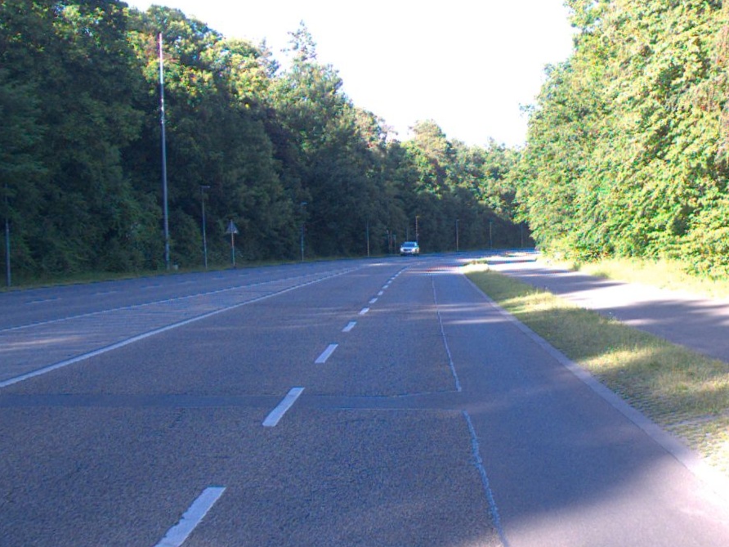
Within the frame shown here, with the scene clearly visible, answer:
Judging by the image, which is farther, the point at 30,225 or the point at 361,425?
the point at 30,225

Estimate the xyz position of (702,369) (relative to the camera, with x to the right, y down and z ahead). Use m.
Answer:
(4.05, 1.10, 15.64)

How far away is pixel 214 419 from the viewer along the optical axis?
1193 cm

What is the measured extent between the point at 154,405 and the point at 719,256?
27721mm

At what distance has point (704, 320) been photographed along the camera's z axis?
24.9 meters

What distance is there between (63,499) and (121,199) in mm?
62498

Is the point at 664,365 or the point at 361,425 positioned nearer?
the point at 361,425

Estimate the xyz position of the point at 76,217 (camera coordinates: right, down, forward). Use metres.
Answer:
(-14.70, -2.76, 68.66)

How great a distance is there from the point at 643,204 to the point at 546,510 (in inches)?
1588

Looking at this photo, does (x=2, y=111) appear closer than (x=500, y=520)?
No

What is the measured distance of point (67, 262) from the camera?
6369 cm

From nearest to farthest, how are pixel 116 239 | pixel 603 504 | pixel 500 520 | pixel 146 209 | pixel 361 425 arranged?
pixel 500 520 → pixel 603 504 → pixel 361 425 → pixel 116 239 → pixel 146 209

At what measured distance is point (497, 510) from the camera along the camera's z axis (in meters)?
7.77

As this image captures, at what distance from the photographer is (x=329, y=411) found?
12.4 metres

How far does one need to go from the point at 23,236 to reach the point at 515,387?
45394 millimetres

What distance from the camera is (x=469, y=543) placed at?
22.5 ft

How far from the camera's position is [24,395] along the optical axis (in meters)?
13.9

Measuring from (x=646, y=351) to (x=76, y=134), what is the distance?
44.7 metres

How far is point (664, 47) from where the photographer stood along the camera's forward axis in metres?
41.7

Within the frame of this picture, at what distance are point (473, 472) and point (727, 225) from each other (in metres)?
30.9

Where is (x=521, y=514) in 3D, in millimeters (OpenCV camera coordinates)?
(917, 1333, 7661)

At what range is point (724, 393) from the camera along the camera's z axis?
13395 mm

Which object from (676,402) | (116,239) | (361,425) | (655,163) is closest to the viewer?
(361,425)
